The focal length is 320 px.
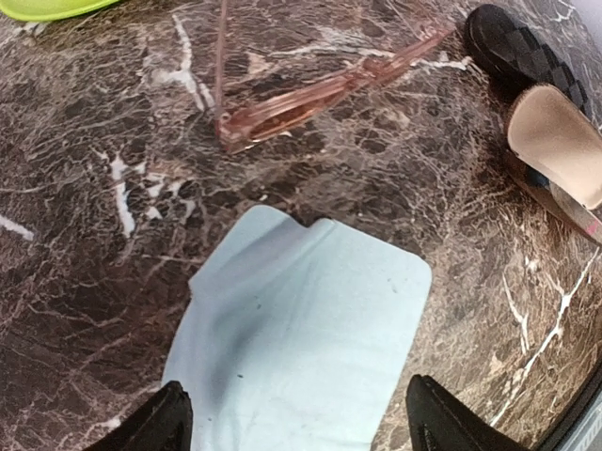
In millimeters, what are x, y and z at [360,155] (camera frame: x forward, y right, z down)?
(169, 36, -38)

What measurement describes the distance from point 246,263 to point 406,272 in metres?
0.09

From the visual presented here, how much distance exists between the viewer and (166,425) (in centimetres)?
7.6

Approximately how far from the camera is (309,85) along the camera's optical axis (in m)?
0.17

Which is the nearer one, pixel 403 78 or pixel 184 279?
pixel 184 279

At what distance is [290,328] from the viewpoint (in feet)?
0.49

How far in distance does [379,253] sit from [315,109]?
0.274 ft

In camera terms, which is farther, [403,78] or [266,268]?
[403,78]

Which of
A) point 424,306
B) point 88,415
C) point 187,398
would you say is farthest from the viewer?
point 424,306

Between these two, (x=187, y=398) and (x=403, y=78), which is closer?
(x=187, y=398)

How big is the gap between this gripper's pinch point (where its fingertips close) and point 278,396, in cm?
6.1

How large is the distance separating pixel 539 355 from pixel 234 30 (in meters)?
0.32

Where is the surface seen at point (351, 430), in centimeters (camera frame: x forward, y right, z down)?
(15.1, 3.2, 11.2)

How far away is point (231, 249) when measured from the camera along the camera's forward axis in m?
0.15

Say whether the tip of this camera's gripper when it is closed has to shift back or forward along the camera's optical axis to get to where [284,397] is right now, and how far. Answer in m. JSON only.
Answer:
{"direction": "forward", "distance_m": 0.053}

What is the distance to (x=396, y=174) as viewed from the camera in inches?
6.80

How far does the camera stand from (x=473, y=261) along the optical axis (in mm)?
181

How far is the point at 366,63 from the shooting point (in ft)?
0.58

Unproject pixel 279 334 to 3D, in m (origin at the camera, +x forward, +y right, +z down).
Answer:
(0.147, -0.006, 0.051)

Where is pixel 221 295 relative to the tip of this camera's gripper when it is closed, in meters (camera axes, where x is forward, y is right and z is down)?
(0.048, -0.035, -0.023)

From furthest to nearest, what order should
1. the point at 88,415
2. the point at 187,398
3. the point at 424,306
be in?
the point at 424,306
the point at 88,415
the point at 187,398

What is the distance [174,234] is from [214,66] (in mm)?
91

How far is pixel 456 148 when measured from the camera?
0.612 feet

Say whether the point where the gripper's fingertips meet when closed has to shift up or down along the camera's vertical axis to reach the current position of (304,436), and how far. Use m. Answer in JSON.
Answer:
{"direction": "down", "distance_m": 0.056}

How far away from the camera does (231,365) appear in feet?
0.45

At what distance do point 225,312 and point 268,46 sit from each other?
0.470 feet

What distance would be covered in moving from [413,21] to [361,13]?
0.144 ft
